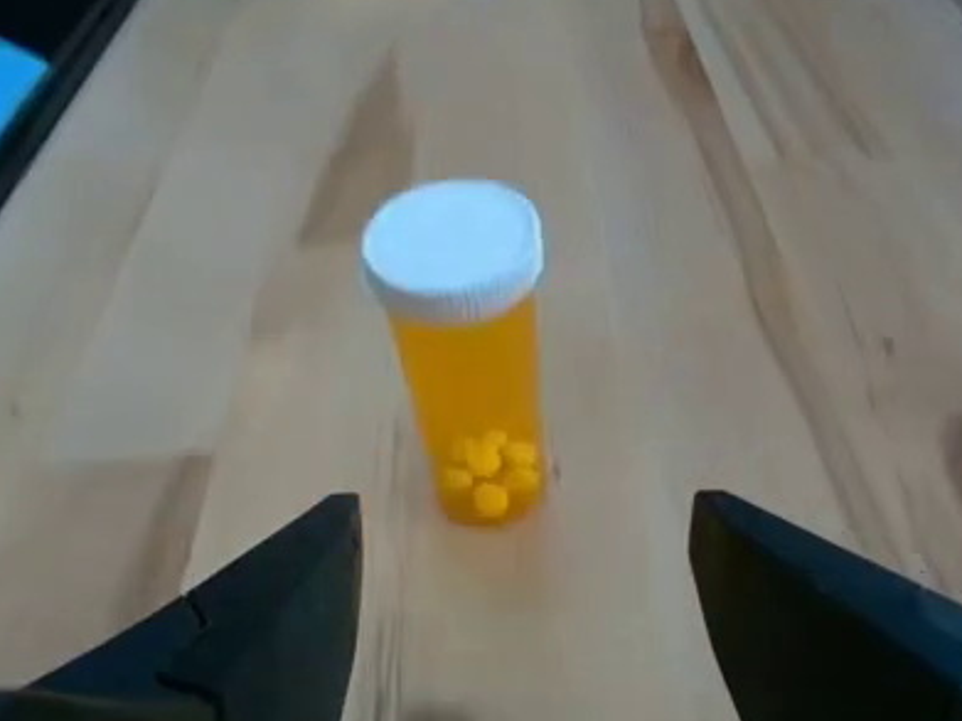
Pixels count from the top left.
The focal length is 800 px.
The yellow-orange medicine bottle at (451, 242) sits on which side of the fingers, left or right? left
Suppose you drive the end effector forward by 2 inches. Would you still come up short of the yellow-orange medicine bottle at (451, 242)? Reply YES or NO. NO
How big a vertical shift, in the gripper's own frame, aims the gripper at the yellow-orange medicine bottle at (451, 242)? up: 1.4 inches
